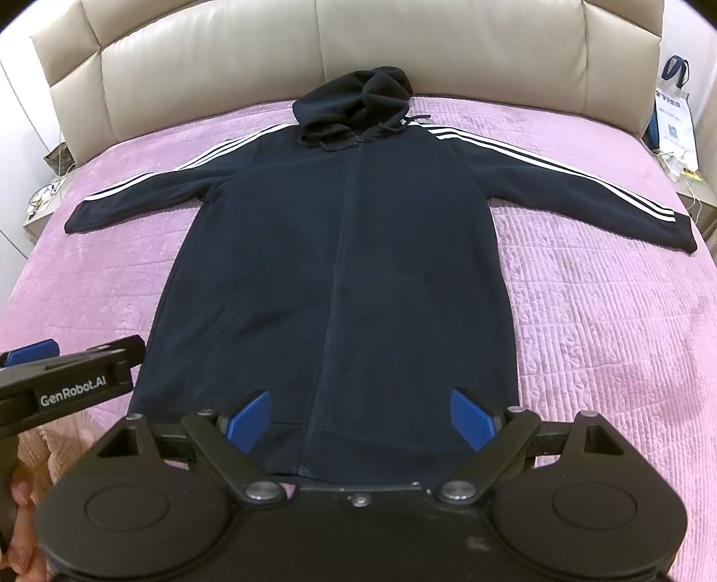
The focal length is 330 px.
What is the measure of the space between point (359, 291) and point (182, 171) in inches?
18.60

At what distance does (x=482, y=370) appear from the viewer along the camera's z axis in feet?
1.071

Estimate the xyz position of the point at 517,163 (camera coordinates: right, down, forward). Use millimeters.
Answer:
(273, -260, 505)

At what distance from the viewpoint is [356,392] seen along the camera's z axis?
32.9cm

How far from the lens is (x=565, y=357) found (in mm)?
329

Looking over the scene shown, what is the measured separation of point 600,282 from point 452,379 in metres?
0.272

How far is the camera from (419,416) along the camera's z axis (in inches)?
12.24

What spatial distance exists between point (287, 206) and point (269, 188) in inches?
2.46

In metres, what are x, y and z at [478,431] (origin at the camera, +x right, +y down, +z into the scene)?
(0.037, 0.040, 0.097)

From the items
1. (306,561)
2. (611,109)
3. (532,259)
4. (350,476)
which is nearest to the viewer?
(306,561)

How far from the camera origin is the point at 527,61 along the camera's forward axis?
53.0 centimetres

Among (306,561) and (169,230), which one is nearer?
(306,561)

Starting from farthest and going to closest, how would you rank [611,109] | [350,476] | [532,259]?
[611,109] > [532,259] > [350,476]

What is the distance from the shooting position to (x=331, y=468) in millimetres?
290

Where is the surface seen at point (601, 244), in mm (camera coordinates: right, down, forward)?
(374, -101, 417)

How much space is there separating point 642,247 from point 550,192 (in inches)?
8.05

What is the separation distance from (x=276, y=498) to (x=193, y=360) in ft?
1.184

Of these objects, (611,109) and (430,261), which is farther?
(611,109)

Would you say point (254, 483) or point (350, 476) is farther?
point (350, 476)

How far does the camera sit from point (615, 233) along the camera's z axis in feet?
1.439

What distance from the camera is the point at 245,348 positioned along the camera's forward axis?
362mm

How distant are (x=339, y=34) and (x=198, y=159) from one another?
1.375 feet

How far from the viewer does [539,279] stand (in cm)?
38.5
